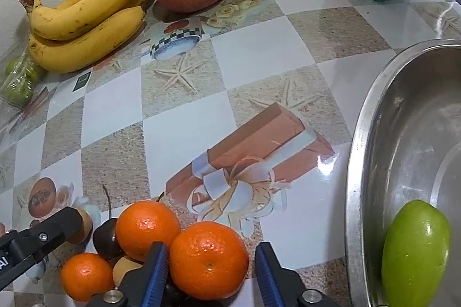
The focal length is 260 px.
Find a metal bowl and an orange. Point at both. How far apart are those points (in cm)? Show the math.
Metal bowl: pixel (423, 120), depth ≈ 11.5 cm
Orange: pixel (209, 258), depth ≈ 11.1 cm
Gap in the image plane ≈ 15.4 cm
Depth gap = 11.5 − 11.1 = 0.4 cm
Distance = √(gap in the image plane² + depth gap²) = √(15.4² + 0.4²) = 15.4 cm
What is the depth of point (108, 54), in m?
0.24
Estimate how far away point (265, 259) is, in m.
0.10
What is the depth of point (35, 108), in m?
0.27
